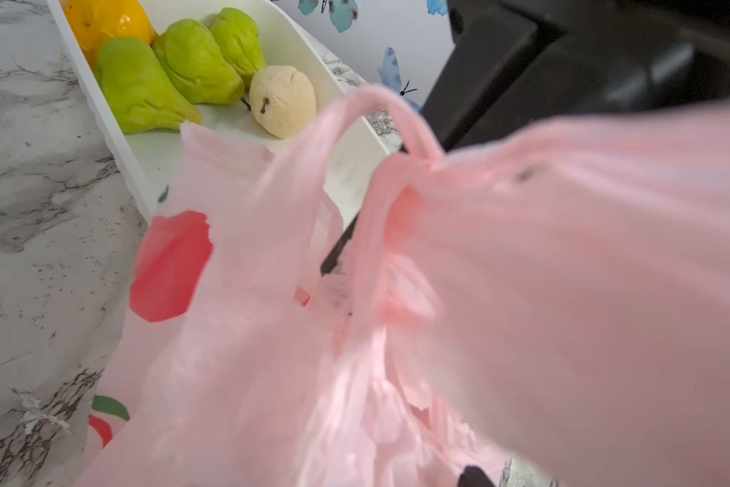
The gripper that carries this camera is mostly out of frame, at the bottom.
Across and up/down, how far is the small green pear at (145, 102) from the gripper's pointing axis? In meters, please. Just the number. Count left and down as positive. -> [0.173, -0.067]
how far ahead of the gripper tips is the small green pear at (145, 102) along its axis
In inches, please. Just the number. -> 11.0
